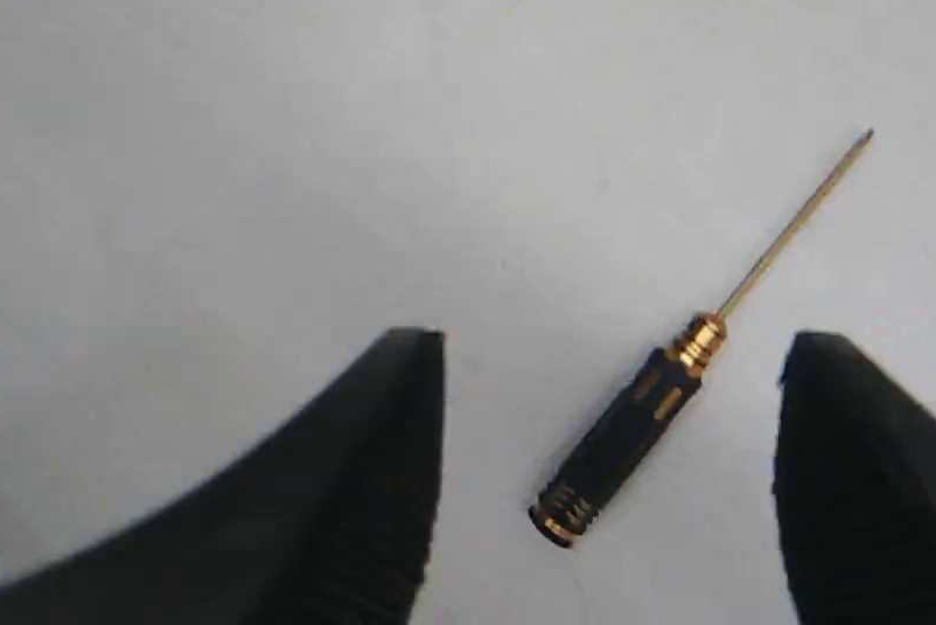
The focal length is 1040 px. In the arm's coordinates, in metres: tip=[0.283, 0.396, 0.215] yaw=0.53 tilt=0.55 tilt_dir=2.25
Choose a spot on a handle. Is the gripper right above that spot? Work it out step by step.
Handle: pixel (626, 438)
Where the gripper would land: (661, 374)
Error right in the picture ≈ -0.011 m
Error up in the picture ≈ -0.020 m
Picture right, in the arm's axes = (cos(yaw), sin(yaw)) = (cos(0.53), sin(0.53)) = (0.863, 0.506)
Picture up, in the arm's axes = (-sin(yaw), cos(yaw)) = (-0.506, 0.863)
Move = error right * picture right + error up * picture up = -0.011 * (0.863, 0.506) + (-0.020) * (-0.506, 0.863) = (0.001, -0.023) m
Goal = tip + move = (0.283, 0.396) + (0.001, -0.023) = (0.284, 0.373) m
Distance to move = sqrt(0.001^2 + (-0.023)^2) = 0.023 m
Lined up (within 0.02 m)? 0.023 >= 0.02, so no
